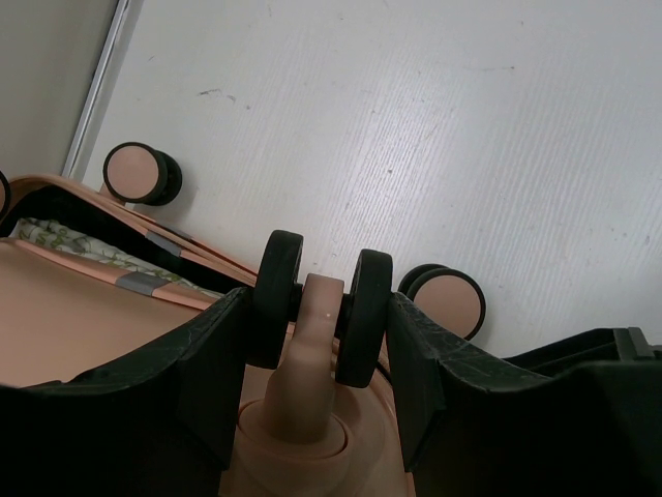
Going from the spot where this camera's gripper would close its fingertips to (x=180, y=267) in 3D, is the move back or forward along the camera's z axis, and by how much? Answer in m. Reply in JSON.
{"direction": "forward", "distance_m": 0.152}

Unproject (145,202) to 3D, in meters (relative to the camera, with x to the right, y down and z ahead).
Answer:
(-0.166, -0.046, 0.354)

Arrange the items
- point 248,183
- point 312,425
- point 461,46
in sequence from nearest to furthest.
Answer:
point 312,425
point 461,46
point 248,183

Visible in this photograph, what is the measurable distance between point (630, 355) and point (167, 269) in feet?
0.94

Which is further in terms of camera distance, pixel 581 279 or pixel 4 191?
pixel 581 279

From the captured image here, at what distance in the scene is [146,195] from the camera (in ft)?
1.14

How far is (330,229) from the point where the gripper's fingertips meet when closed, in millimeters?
207

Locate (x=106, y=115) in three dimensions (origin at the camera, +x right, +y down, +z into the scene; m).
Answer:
(-0.248, -0.151, 0.436)

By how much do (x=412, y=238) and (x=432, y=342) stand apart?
0.803ft

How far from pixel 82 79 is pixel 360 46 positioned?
1.083 feet

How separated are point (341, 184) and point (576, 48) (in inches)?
8.22

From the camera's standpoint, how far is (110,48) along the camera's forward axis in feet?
1.46

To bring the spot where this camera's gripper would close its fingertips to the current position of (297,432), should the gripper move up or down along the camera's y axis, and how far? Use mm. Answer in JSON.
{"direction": "down", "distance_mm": 47}

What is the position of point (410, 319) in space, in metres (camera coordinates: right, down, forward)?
(0.021, 0.018, 0.112)

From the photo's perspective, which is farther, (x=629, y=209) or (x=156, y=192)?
(x=156, y=192)

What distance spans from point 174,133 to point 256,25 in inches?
5.20

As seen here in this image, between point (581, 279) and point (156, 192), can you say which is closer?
point (581, 279)

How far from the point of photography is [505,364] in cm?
8.0

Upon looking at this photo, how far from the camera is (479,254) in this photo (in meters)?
0.32

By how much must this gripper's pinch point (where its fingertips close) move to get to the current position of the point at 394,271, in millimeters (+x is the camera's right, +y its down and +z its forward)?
(56, -2, 186)

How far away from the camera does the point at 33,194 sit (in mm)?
297

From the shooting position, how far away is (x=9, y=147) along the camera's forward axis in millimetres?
415

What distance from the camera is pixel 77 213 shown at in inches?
12.70

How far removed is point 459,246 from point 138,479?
29.0 cm

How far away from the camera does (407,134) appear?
13.36 inches

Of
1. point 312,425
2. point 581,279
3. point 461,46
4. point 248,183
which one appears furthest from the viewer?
point 248,183

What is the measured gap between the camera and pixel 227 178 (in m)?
0.39
